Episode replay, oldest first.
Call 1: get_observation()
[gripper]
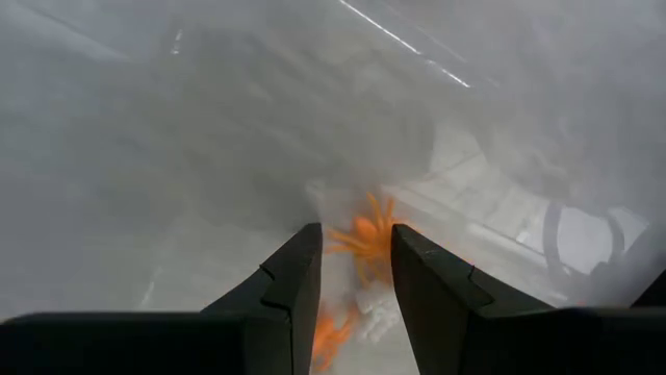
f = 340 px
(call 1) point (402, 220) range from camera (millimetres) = 114
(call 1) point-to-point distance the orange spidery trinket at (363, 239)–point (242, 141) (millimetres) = 49
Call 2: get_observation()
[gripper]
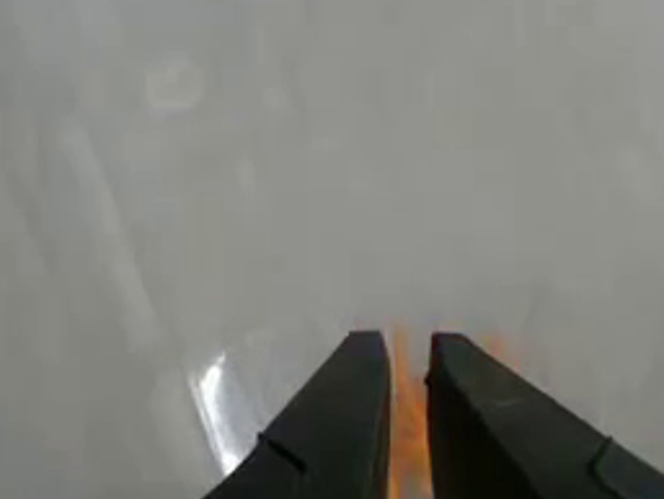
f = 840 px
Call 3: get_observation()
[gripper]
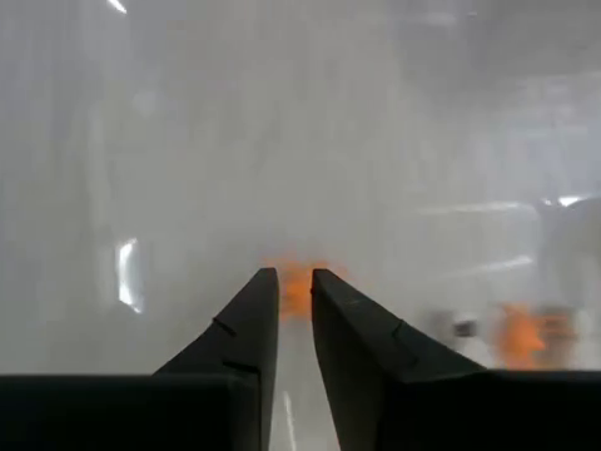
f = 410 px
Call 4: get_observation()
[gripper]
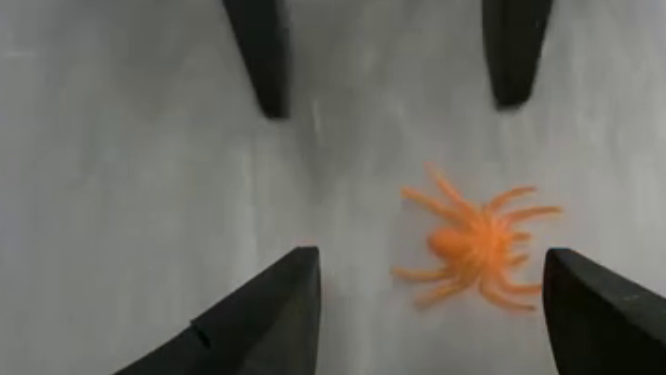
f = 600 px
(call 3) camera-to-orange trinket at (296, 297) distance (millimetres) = 156
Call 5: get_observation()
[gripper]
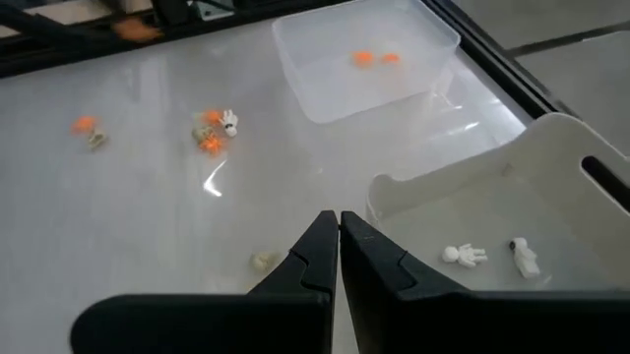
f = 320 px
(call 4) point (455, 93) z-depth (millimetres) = 133
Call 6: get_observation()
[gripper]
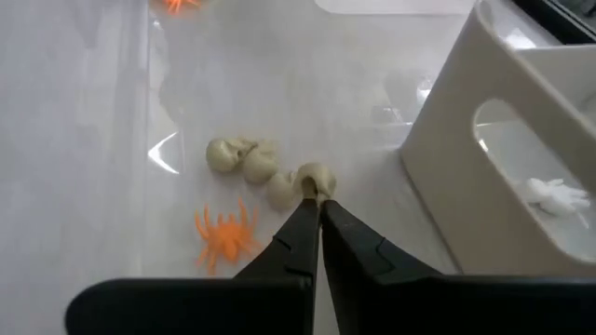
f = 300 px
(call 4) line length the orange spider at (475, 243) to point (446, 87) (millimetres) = 37
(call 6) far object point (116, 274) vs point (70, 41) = point (70, 41)
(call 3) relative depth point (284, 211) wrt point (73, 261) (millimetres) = 24
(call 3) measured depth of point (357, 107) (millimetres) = 179
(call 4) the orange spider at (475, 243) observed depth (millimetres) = 119
